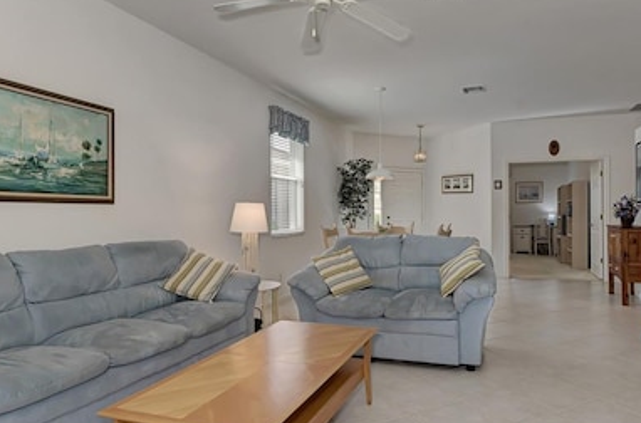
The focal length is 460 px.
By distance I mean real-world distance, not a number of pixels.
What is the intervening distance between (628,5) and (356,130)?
5497 millimetres

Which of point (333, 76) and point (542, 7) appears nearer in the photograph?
point (542, 7)

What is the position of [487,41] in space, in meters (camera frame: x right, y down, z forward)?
(1.43, -1.45, 3.75)

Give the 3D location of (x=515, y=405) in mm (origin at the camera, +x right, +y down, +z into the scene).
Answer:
(1149, 1131, 2561)

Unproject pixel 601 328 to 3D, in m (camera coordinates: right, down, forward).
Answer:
(2.67, 1.11, 4.04)

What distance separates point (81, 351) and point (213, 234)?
234cm

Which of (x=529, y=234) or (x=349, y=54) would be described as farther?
(x=529, y=234)

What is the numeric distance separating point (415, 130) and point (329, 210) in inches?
84.5

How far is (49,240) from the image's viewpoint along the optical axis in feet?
10.5

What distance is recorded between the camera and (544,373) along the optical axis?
3.01 meters

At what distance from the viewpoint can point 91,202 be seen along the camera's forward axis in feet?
11.4

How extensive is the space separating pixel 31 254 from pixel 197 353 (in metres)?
1.09

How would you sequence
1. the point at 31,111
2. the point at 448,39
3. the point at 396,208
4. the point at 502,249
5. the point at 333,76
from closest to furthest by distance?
the point at 31,111, the point at 448,39, the point at 333,76, the point at 502,249, the point at 396,208

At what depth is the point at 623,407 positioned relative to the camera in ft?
7.97

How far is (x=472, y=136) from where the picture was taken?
7750 millimetres

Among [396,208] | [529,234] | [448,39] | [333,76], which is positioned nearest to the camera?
[448,39]

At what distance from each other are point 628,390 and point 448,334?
1.16 meters

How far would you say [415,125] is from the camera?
7505mm

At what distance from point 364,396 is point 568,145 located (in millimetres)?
5801

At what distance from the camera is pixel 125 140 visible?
3.75 meters

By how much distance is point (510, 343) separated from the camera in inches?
148

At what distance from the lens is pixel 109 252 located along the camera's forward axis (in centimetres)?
333

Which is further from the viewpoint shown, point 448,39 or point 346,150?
point 346,150
